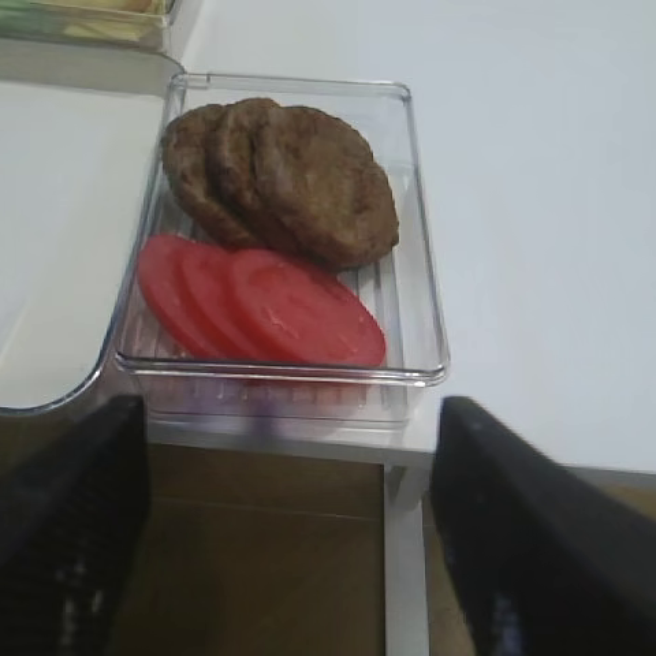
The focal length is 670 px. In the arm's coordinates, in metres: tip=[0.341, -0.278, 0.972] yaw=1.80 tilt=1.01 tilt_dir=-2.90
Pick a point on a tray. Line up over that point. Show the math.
Tray: at (14, 142)
Going straight down, the gripper lands at: (298, 625)
Offset right in the picture ~ -0.168 m
Offset up in the picture ~ 0.259 m
Picture right, in the arm's axes = (cos(yaw), sin(yaw)) = (cos(1.80), sin(1.80)) = (-0.227, 0.974)
Picture up, in the arm's axes = (-sin(yaw), cos(yaw)) = (-0.974, -0.227)
Move = offset right * picture right + offset up * picture up = -0.168 * (-0.227, 0.974) + 0.259 * (-0.974, -0.227) = (-0.214, -0.222) m
New position = tip + move = (0.341, -0.278) + (-0.214, -0.222) = (0.127, -0.500) m
Length of the move = sqrt((-0.214)**2 + (-0.222)**2) = 0.308 m
Lined up before moving (within 0.02 m)? 0.308 >= 0.02, so no
